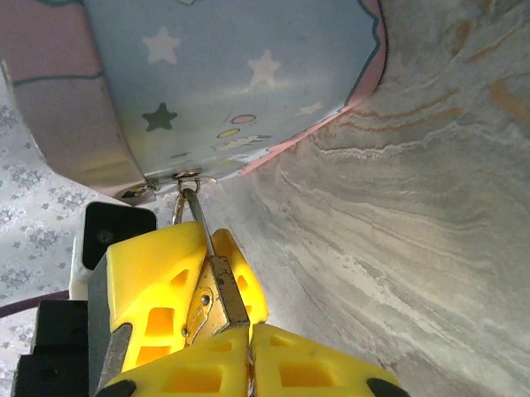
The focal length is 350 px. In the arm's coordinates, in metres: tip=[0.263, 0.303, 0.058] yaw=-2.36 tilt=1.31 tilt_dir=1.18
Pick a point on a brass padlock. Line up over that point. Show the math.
Brass padlock: pixel (218, 291)
Where the gripper would land: (389, 301)
Offset right in the picture ≈ -0.018 m
Offset up in the picture ≈ 0.001 m
Picture right, in the arm's axes = (cos(yaw), sin(yaw)) = (cos(-2.36), sin(-2.36)) = (-0.710, -0.704)
Picture up, in the arm's axes = (-sin(yaw), cos(yaw)) = (0.704, -0.710)
Move = offset right · picture right + offset up · picture up = -0.018 · (-0.710, -0.704) + 0.001 · (0.704, -0.710) = (0.013, 0.012) m
New position = tip + move = (0.263, 0.303) + (0.013, 0.012) = (0.276, 0.315) m
Distance to move = √(0.013² + 0.012²) = 0.018 m
Lined up already (within 0.02 m)? 0.018 < 0.02, so yes
